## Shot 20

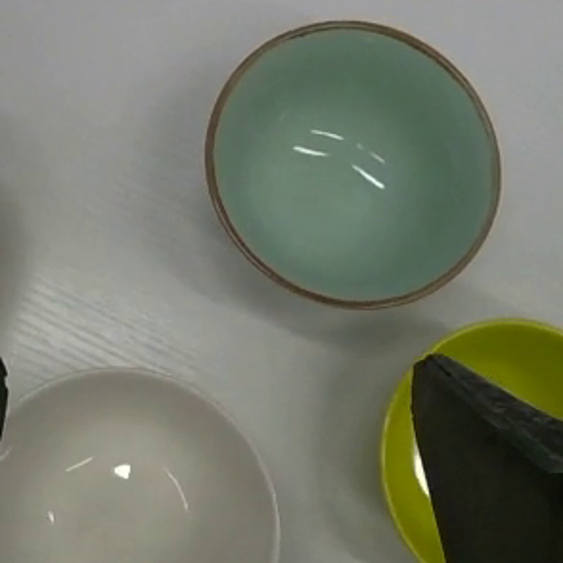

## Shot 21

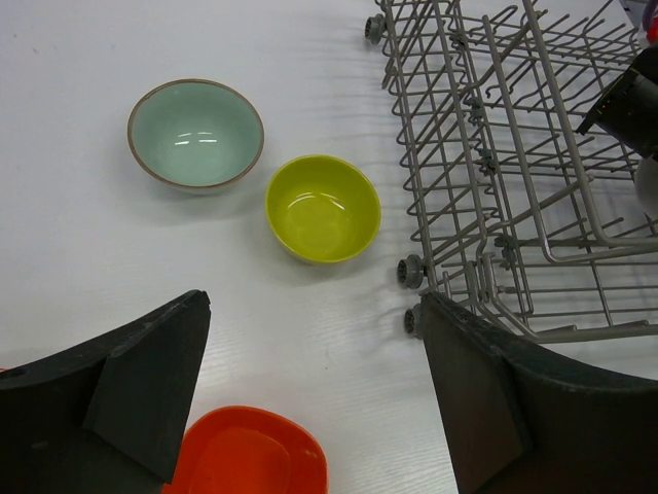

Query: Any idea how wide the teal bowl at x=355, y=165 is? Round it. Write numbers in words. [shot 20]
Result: five inches
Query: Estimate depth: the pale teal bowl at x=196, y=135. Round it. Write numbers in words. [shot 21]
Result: sixteen inches
